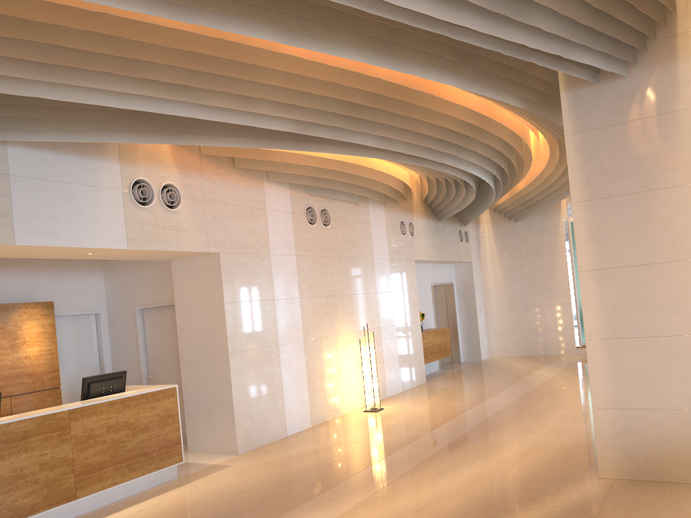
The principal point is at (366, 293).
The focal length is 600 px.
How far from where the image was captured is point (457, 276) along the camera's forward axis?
52.1ft

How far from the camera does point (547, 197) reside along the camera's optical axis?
12816 millimetres

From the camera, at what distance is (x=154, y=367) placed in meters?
8.79

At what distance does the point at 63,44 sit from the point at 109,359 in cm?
593

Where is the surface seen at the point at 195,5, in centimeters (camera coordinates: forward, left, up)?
(348, 99, 168)

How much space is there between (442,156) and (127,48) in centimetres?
435

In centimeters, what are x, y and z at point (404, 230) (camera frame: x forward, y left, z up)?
(1234, -79, 130)

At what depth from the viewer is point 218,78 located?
5027mm

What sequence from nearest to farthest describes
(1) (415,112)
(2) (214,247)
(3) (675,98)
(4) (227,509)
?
(3) (675,98) < (4) (227,509) < (1) (415,112) < (2) (214,247)

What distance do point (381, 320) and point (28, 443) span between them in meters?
6.75

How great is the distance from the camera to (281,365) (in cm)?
853

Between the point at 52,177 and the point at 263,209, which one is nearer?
the point at 52,177

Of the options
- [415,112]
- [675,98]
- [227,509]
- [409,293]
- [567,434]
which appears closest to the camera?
[675,98]

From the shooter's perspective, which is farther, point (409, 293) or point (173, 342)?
point (409, 293)

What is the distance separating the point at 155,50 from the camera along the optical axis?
4555 millimetres

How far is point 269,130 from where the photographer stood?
20.5 ft

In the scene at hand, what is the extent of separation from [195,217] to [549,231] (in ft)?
34.1

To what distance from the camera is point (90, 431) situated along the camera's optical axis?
5888 mm

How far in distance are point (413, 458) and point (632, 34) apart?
4.65m

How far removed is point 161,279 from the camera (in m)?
8.51

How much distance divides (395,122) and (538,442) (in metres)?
3.96

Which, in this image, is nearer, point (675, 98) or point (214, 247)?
point (675, 98)

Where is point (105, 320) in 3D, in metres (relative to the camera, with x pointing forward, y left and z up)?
(9.10, 3.96, -0.41)
